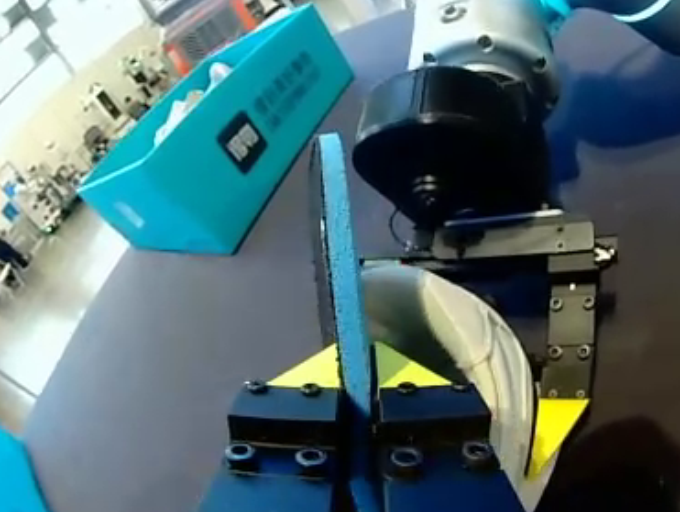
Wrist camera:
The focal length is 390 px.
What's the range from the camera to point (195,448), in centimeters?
26.7 centimeters.
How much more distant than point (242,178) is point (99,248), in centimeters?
326.6 centimeters.
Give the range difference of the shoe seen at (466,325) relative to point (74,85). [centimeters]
-503.0 centimeters.
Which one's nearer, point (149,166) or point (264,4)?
Point (149,166).
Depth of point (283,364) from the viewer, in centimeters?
28.0 centimeters.
